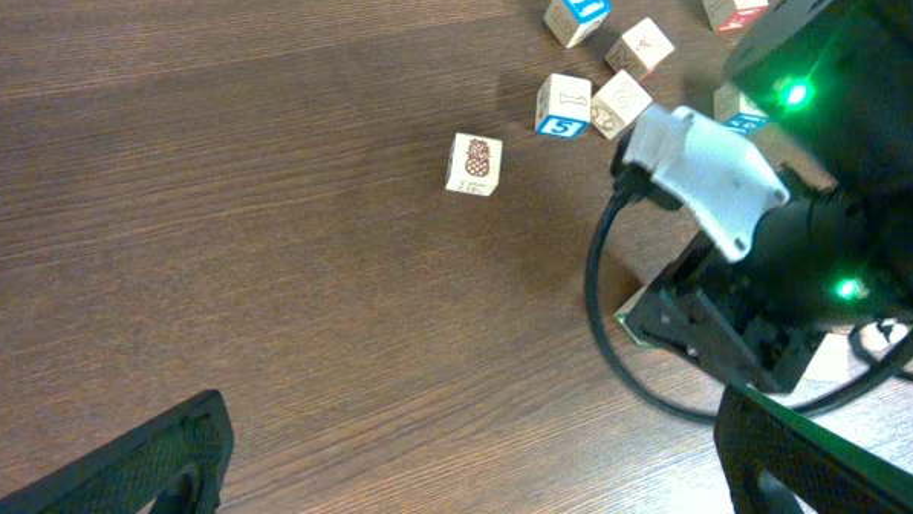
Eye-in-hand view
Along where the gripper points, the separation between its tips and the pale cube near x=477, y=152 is 9.2 inches.
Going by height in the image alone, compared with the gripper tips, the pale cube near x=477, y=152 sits higher.
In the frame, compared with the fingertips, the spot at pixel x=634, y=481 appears lower.
